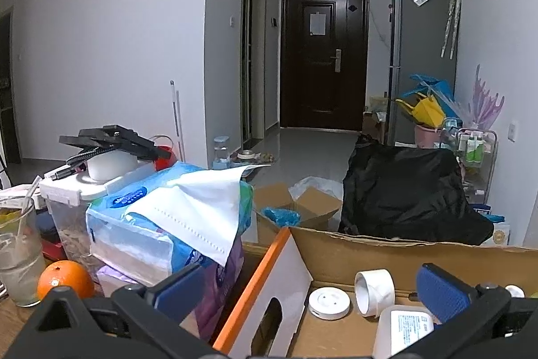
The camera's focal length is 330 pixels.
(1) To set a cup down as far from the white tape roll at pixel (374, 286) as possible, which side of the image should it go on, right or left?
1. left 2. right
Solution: 1
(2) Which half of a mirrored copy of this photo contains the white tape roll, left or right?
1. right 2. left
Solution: 2
